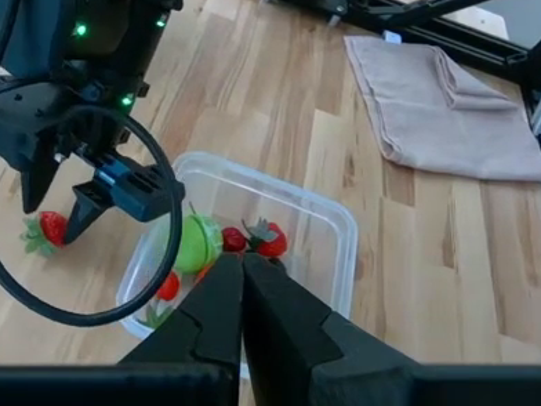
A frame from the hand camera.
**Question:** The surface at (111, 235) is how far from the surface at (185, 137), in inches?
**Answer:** That's roughly 6 in.

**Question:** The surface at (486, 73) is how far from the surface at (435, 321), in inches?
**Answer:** That's roughly 18 in.

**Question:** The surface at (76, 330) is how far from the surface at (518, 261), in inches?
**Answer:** That's roughly 19 in.

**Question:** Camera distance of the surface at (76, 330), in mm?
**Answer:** That's 337 mm.

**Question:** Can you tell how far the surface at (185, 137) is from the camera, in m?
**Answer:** It's about 0.47 m away.

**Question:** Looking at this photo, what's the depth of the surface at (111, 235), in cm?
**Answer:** Looks like 39 cm.

